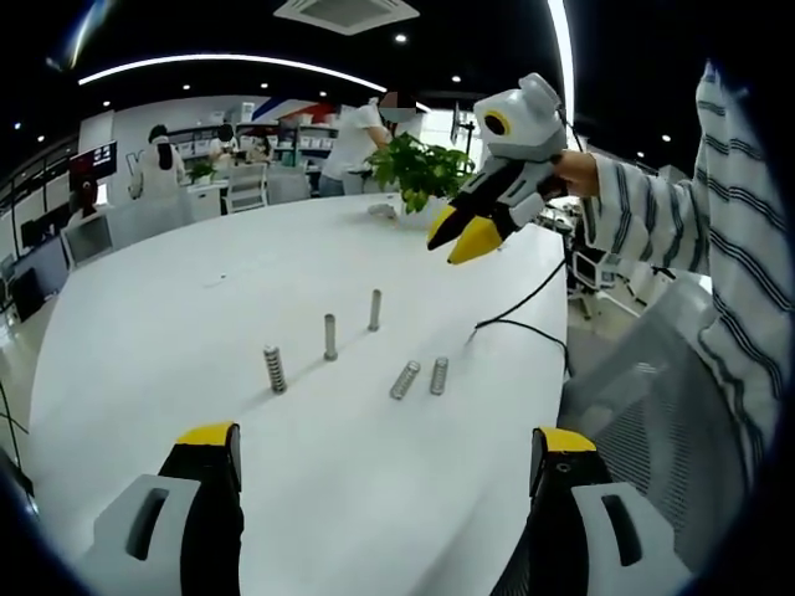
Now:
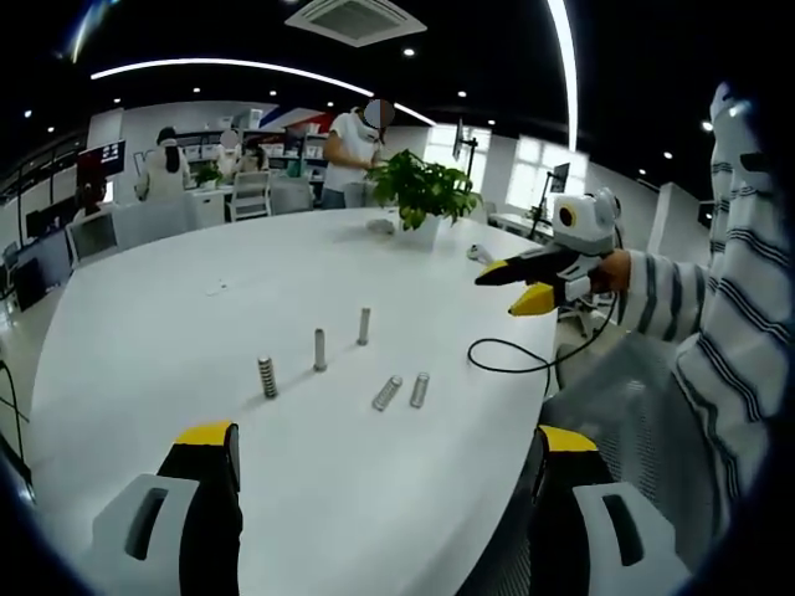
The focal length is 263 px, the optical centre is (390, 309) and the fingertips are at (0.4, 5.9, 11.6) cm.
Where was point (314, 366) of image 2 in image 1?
[325, 355]
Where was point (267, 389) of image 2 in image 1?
[275, 382]
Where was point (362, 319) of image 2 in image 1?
[373, 303]
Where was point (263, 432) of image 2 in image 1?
[271, 427]
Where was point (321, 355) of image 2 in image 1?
[331, 343]
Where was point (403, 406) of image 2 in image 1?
[421, 394]
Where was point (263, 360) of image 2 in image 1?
[270, 351]
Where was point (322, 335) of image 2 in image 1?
[332, 321]
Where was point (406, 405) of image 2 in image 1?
[425, 393]
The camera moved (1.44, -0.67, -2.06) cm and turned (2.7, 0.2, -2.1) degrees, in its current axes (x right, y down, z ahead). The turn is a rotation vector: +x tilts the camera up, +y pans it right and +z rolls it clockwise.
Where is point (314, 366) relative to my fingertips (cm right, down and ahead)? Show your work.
Same point in image 1: (325, 355)
Lens distortion: small
Without the rotation = (325, 355) rotated by (-2.7, -0.2, 2.1) degrees = (322, 365)
Shift in x = 322 - 314 = 8 px, too small to triangulate
Depth ~ 32.5 cm
Right of the camera ~ -9.8 cm
Down from the camera ~ 7.5 cm
From the fingertips = (right, down, depth) - fingertips = (-9.8, 7.5, 32.5) - (0.4, 5.9, 11.6) = (-10.2, 1.6, 20.9) cm
Is that point where the fingertips would close? no
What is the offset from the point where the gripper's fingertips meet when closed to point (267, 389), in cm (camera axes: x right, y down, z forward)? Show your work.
Same point in image 1: (275, 382)
Lens distortion: too large to triangulate
Depth ~ 25.7 cm
Right of the camera ~ -13.5 cm
Down from the camera ~ 8.8 cm
From the fingertips = (right, down, depth) - fingertips = (-13.5, 8.8, 25.7) - (0.4, 5.9, 11.6) = (-13.9, 2.9, 14.1) cm
Is that point where the fingertips would close? no
